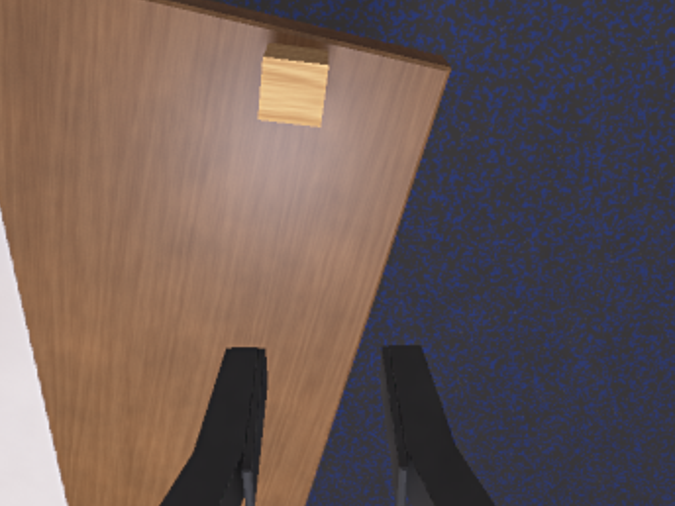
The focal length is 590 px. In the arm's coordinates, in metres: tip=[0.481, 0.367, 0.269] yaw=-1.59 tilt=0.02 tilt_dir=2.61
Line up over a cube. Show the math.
Cube: at (293, 85)
Spot straight below the gripper: (323, 109)
Error right in the picture ≈ -0.012 m
Error up in the picture ≈ 0.021 m
Picture right, in the arm's axes = (cos(yaw), sin(yaw)) = (cos(-1.59), sin(-1.59)) = (-0.019, -1.000)
Picture up, in the arm's axes = (-sin(yaw), cos(yaw)) = (1.000, -0.019)
Move = error right * picture right + error up * picture up = -0.012 * (-0.019, -1.000) + 0.021 * (1.000, -0.019) = (0.021, 0.012) m
Target = tip + move = (0.481, 0.367) + (0.021, 0.012) = (0.502, 0.379) m
Distance to move = sqrt(0.021^2 + 0.012^2) = 0.024 m
Lined up already (within 0.02 m)? 0.024 >= 0.02, so no
